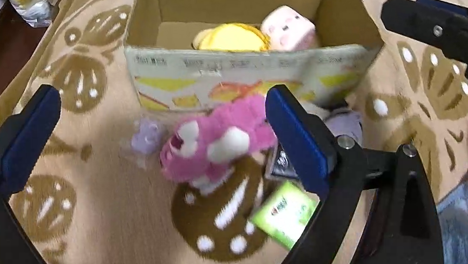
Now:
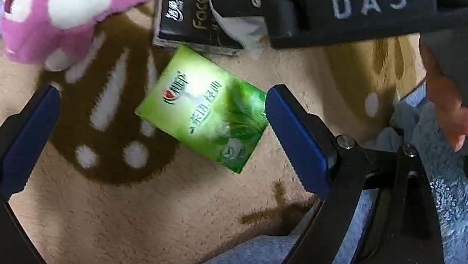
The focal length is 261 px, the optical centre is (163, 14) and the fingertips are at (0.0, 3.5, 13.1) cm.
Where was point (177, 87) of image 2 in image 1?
[280, 206]
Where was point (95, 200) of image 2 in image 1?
out of view
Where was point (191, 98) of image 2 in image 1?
[287, 214]
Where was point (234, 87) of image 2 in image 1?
[313, 208]
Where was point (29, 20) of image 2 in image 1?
[192, 156]
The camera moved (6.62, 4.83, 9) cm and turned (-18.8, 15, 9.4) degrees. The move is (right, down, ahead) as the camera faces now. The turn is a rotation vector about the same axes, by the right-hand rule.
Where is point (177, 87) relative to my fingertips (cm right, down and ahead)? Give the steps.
Same point in image 1: (280, 206)
Lens distortion: too large to triangulate
Estimated depth ≈ 15.0 cm
Right of the camera = (x - centre x) · depth / focal length = (177 - 163) · 15.0 / 261 = 0.8 cm
Down from the camera = (y - centre y) · depth / focal length = (87 - 14) · 15.0 / 261 = 4.2 cm
Offset = (right, down, depth) - fingertips = (0.8, 4.2, 15.0) - (0.0, 3.5, 13.1) = (0.8, 0.7, 1.9) cm
Would closing now pinch that exact spot? no
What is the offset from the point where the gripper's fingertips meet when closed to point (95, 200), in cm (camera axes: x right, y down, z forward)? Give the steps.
Same point in image 1: out of view, so can't triangulate
Estimated depth ≈ 13.9 cm
Right of the camera ≈ -4.6 cm
Down from the camera ≈ 12.6 cm
Offset = (right, down, depth) - fingertips = (-4.6, 12.6, 13.9) - (0.0, 3.5, 13.1) = (-4.6, 9.1, 0.8) cm
Would closing now pinch that exact spot? no
